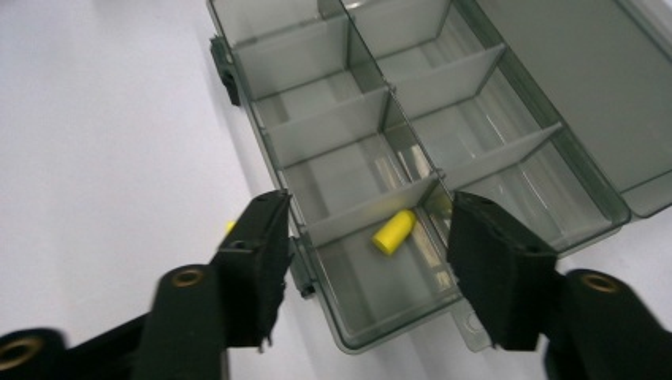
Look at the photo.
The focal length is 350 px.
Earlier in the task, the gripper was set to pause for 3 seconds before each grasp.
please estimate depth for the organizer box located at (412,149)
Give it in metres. 0.162 metres.
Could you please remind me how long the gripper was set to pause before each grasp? The gripper was set to pause for 3 seconds before each grasp.
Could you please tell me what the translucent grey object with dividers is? It is a plastic organizer box with several compartments.
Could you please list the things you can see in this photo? I can see an open compartment box with a small yellow object in it, black gripper fingers, a bit of something yellow behind the left finger, and a white surface.
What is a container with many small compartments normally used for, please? Sorting and storing small items
